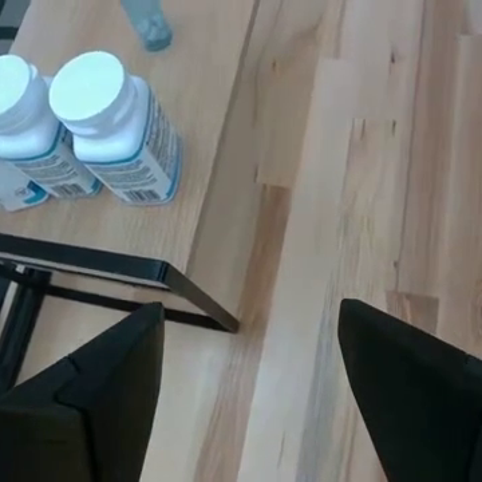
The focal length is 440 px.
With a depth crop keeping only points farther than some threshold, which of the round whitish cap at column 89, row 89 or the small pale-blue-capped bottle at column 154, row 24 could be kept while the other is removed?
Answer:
the small pale-blue-capped bottle
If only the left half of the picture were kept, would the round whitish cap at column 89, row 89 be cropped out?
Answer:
no
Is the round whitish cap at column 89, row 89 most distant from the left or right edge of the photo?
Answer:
right
